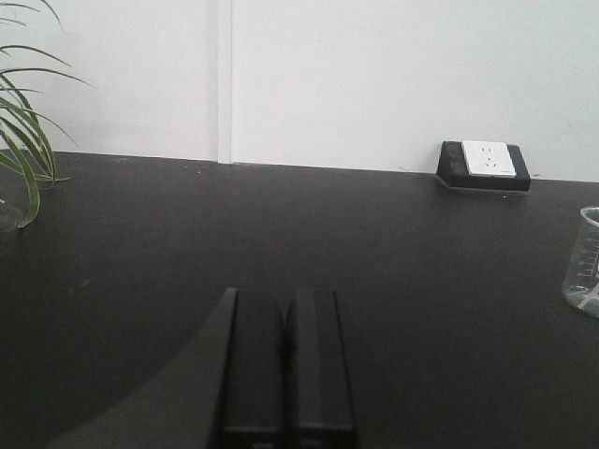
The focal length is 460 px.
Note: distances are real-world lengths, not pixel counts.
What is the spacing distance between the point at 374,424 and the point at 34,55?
0.96 meters

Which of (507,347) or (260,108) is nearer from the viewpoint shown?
(507,347)

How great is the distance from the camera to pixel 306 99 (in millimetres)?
885

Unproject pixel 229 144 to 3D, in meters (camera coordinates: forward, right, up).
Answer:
(0.909, -0.116, 0.119)

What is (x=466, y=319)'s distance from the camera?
0.45 metres

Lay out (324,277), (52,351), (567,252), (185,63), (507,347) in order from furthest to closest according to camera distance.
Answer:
(185,63) > (567,252) > (324,277) > (507,347) > (52,351)

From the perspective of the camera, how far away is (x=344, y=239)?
0.61m

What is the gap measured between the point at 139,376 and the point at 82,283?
160 mm

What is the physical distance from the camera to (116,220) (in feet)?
2.04

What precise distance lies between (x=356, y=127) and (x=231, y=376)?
0.85m

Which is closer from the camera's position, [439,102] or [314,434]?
[314,434]

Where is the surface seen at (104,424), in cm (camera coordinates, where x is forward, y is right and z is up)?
(7.1, -2.8, -3.4)

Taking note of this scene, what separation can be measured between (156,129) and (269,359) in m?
0.87

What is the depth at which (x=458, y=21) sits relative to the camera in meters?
0.83

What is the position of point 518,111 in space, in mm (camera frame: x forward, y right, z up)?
(890, 442, 178)

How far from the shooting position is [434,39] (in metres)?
0.85

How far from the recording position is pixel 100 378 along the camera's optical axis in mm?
346

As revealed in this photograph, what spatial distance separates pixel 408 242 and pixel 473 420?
0.30 meters

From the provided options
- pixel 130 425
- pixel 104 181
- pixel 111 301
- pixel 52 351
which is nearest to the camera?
pixel 130 425

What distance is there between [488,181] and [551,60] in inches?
10.02

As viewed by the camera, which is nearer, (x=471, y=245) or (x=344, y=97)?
(x=471, y=245)

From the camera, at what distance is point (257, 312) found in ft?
0.35

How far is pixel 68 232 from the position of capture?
22.77 inches
